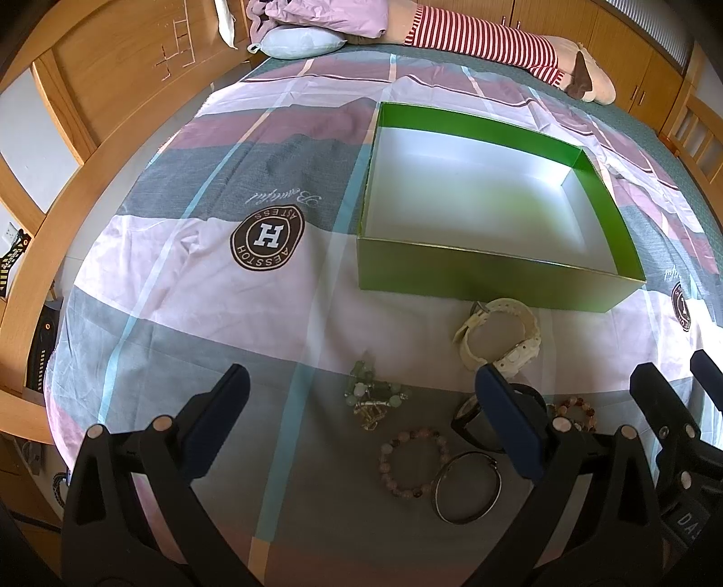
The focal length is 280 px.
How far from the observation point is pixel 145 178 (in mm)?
334

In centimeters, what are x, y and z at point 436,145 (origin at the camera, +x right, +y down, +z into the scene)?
(9.2, -17.5, 30.1)

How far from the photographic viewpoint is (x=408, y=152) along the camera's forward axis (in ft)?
1.041

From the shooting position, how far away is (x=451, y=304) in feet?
0.751

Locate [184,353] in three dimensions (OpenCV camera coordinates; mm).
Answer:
(-158, 59, 208)

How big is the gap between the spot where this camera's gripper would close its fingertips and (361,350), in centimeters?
8.3

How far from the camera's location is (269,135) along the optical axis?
353 millimetres

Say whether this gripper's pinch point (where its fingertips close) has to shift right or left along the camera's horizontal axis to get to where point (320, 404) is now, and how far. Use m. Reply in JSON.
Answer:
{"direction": "left", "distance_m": 0.030}

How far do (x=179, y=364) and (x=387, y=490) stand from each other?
0.201 metres

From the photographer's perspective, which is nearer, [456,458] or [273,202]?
[456,458]

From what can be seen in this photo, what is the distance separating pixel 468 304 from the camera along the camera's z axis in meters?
0.229

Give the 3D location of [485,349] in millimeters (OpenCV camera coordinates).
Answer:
(102, 51, 210)

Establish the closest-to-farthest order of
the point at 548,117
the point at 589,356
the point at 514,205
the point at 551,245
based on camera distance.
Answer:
the point at 589,356, the point at 551,245, the point at 514,205, the point at 548,117

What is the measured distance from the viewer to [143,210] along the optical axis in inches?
11.64

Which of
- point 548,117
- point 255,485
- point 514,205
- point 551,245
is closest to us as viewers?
point 255,485

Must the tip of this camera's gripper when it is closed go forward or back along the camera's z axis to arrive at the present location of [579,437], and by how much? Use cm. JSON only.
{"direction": "back", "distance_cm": 7.7}

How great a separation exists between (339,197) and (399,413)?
0.715 feet

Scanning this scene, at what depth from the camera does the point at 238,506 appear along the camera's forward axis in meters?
0.150

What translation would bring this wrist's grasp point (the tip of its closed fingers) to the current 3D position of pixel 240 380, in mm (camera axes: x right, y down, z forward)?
(-47, 2, -33)

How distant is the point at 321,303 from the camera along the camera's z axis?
0.230 meters

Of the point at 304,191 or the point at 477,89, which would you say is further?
the point at 477,89

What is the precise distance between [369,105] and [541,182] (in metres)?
0.283

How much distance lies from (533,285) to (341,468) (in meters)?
0.202

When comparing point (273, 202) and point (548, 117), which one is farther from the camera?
point (548, 117)

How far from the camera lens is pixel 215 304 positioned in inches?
9.05

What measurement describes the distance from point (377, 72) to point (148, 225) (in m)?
0.547

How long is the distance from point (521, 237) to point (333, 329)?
0.218 metres
